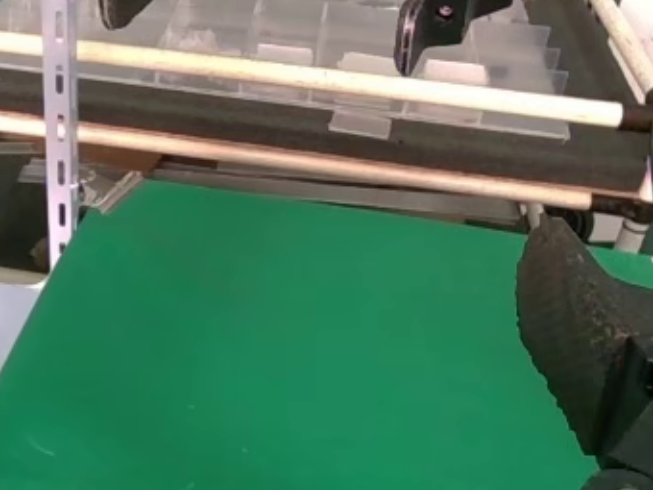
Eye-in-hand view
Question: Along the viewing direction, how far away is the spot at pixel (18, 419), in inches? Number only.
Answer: 22.9

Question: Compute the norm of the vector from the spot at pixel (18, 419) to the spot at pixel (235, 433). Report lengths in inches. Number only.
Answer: 6.1

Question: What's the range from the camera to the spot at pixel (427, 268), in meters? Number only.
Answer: 0.799

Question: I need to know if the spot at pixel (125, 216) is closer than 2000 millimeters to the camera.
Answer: yep

